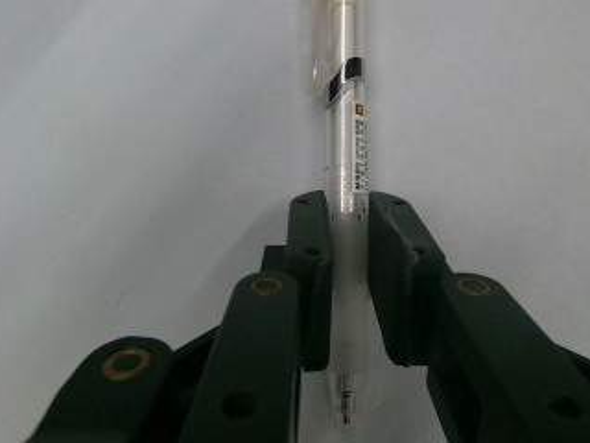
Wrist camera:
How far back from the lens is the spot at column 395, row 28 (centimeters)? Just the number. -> 11.5
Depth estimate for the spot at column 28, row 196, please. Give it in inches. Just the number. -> 4.6
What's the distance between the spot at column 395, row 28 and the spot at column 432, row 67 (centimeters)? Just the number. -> 1.6
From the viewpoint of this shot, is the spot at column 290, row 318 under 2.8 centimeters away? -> No.
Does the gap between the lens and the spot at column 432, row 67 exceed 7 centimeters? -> Yes.
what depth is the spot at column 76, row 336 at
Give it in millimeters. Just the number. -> 114
